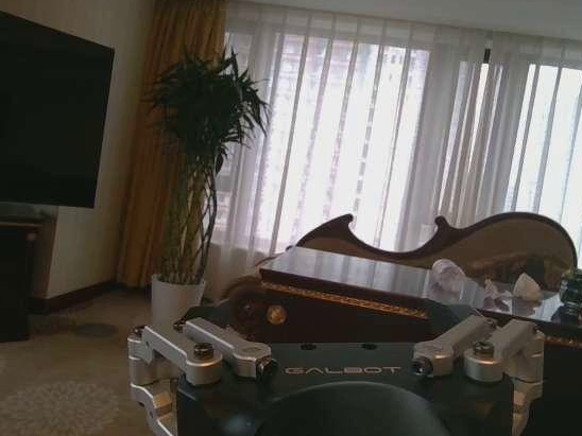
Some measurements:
(1) distance the surface at (526, 160) and the surface at (489, 138)
A rough figure will do.
Solution: Straight line: 0.3 m.
(2) Could you estimate how far the surface at (405, 155) is from the camera? A rough figure will do.
Solution: Around 3.1 m.
(3) Give me the range from the camera to the surface at (475, 260). A rough figure will do.
Solution: Estimated at 2.3 m.
(4) Give me the range from the camera to the surface at (489, 138). A rough figure will do.
Solution: About 3.0 m.
(5) is the surface at (315, 40) further away than 2 m from cam
Return a boolean.
Solution: true
